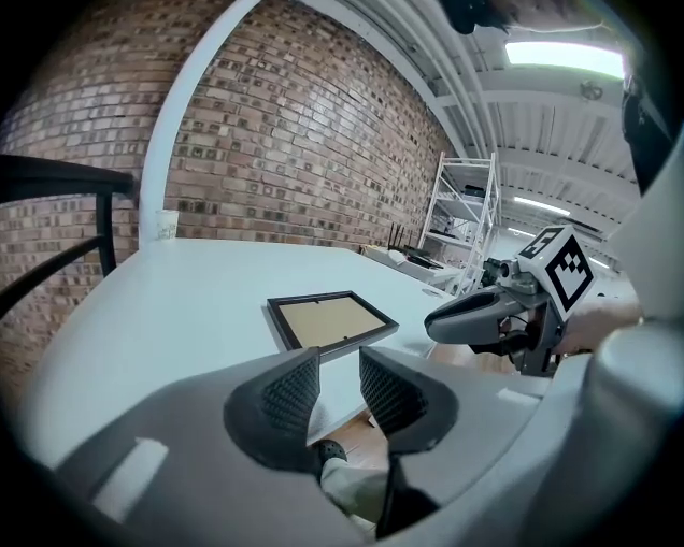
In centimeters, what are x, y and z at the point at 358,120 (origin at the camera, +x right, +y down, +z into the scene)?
(10.6, -100.4, 82.4)

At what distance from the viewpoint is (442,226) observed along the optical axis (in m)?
2.15

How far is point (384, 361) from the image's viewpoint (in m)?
0.09

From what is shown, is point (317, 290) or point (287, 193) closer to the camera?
point (317, 290)

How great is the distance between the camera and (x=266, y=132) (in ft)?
1.93

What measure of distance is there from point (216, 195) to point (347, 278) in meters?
0.70

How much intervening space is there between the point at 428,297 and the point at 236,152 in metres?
0.95

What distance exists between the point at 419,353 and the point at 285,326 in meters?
0.17

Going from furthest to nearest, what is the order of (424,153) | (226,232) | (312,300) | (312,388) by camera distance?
(424,153) → (226,232) → (312,300) → (312,388)

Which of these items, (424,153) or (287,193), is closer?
(287,193)

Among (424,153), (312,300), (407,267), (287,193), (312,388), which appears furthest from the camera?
(424,153)

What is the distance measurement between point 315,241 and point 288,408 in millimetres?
971

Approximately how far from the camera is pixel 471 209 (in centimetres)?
144.7

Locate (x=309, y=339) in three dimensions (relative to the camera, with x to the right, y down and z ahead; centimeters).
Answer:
(-3.3, 6.7, 15.7)

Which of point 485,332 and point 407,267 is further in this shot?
point 407,267

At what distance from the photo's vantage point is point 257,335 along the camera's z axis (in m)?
0.15

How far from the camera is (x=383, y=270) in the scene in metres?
0.57

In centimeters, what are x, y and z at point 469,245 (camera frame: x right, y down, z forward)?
(132.7, -29.0, 142.1)

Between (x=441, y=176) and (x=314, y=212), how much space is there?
176.8 cm

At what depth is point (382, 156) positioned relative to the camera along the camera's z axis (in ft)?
3.45

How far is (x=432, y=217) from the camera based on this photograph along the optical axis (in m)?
1.86

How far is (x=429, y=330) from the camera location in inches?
6.16

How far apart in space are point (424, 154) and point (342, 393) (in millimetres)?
2004
